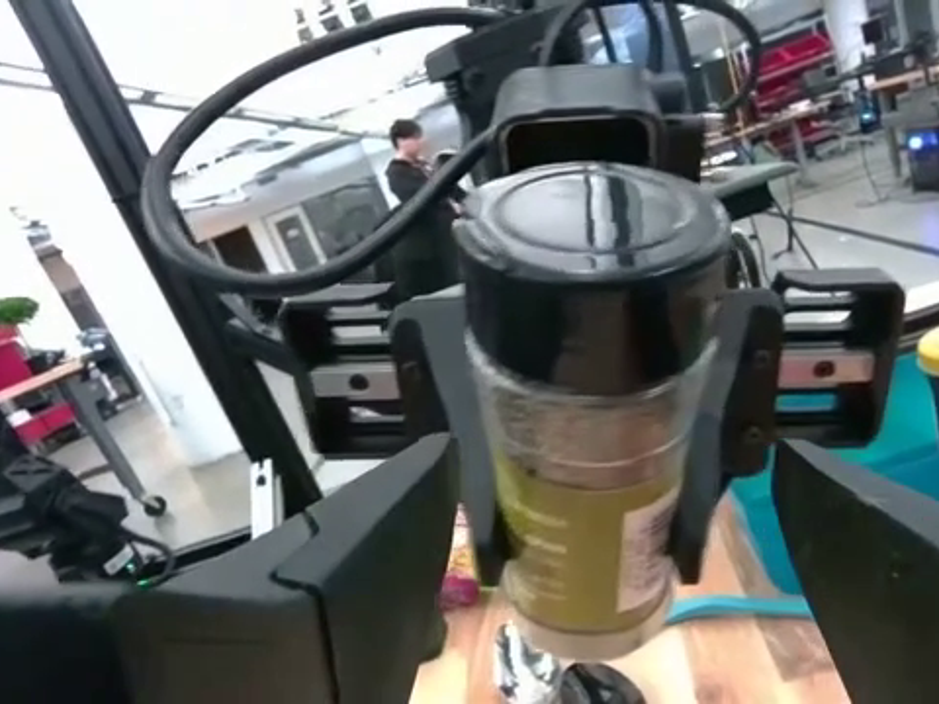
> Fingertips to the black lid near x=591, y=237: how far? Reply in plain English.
The black lid near x=591, y=237 is 3.9 cm away.
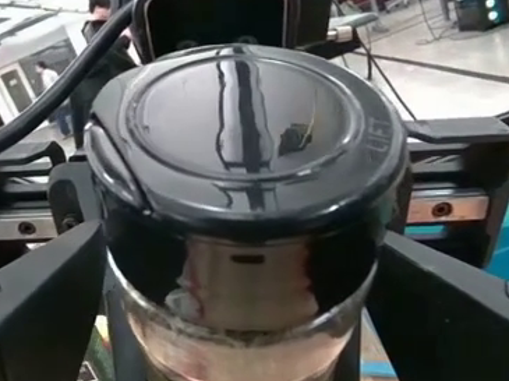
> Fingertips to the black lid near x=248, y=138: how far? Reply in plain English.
The black lid near x=248, y=138 is 5.5 cm away.
